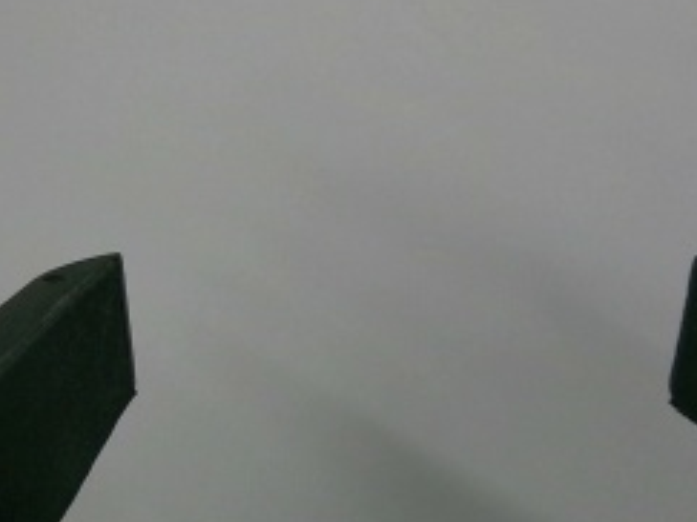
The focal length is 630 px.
How far from the camera would you say pixel (291, 451) is, in m? Just the number. 0.142
Given pixel (190, 24) and pixel (500, 342), return the one farther from the camera. pixel (190, 24)
Which is further into the scene, pixel (635, 110) or pixel (334, 359)? pixel (635, 110)
Which is the closer of the two, pixel (185, 397) or pixel (446, 12)? pixel (185, 397)
What is the Euclidean distance between pixel (635, 110) and pixel (185, 397), in m? Just the number. 0.185
